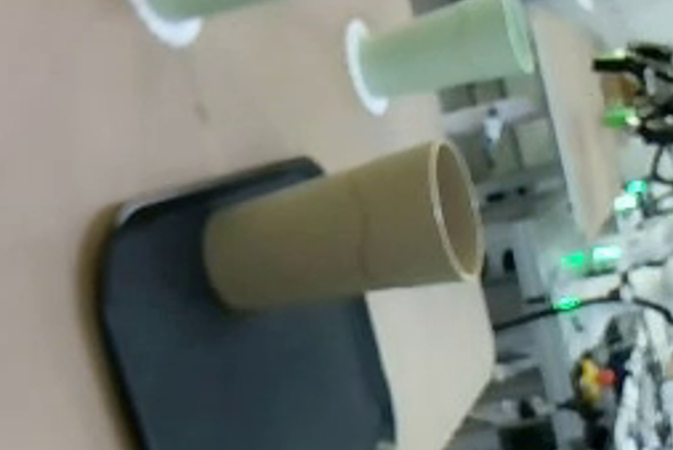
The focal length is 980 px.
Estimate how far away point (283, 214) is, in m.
0.574
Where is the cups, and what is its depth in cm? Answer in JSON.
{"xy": [344, 227], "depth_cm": 55.6}
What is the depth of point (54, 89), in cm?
48.1
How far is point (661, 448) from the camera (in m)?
2.715
